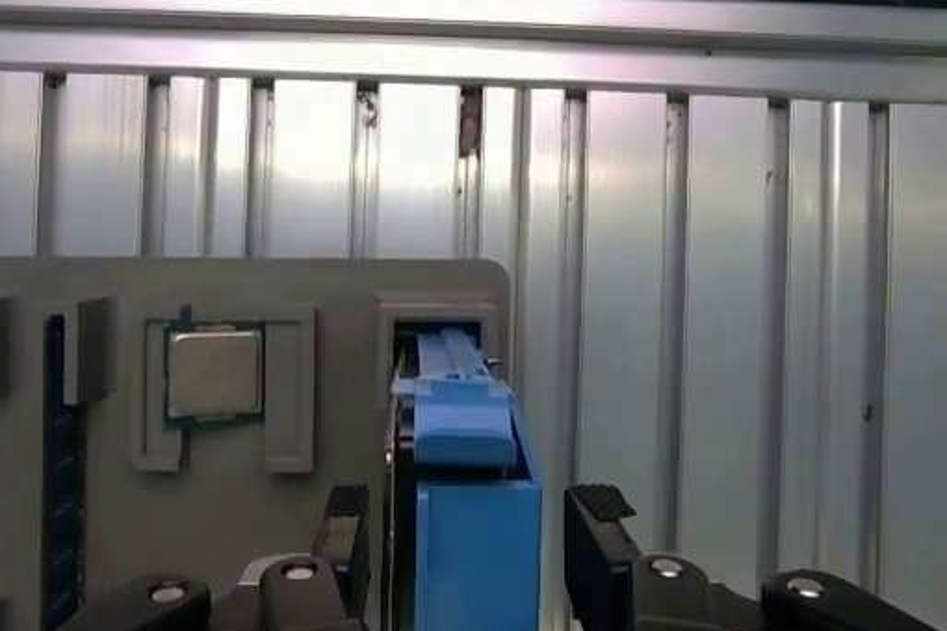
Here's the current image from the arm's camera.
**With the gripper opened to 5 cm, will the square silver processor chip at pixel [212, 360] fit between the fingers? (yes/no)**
yes

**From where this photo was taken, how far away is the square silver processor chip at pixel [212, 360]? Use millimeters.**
roughly 261 mm

